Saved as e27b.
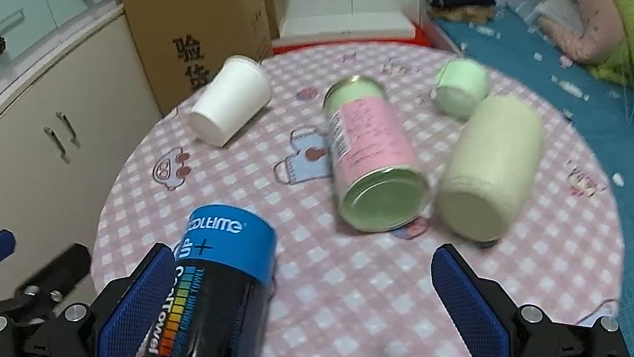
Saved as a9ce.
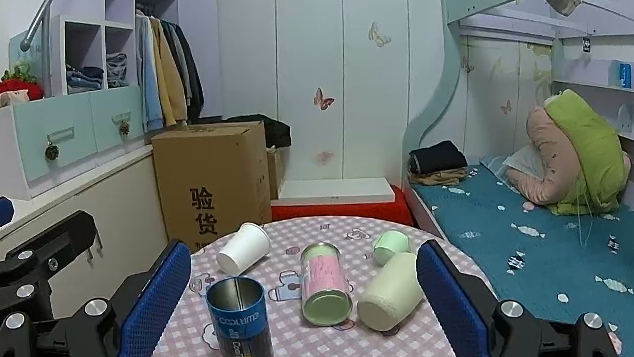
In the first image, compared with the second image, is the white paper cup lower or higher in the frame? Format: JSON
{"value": "higher"}
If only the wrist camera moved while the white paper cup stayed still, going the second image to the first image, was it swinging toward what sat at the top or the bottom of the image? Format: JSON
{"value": "the bottom"}
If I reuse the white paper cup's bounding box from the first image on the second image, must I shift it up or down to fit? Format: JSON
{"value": "down"}
